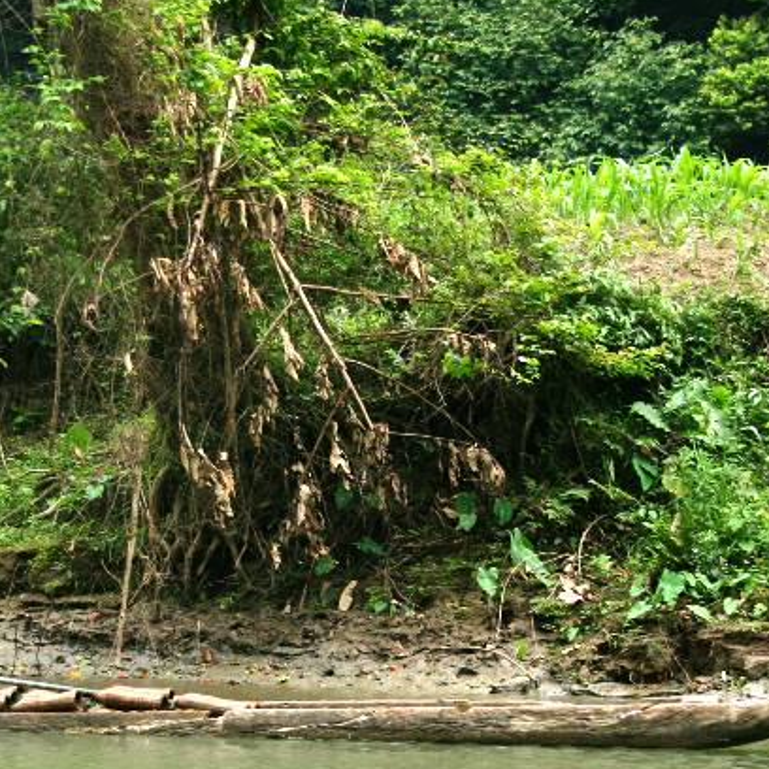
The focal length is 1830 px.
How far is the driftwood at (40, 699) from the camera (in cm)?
1003.9
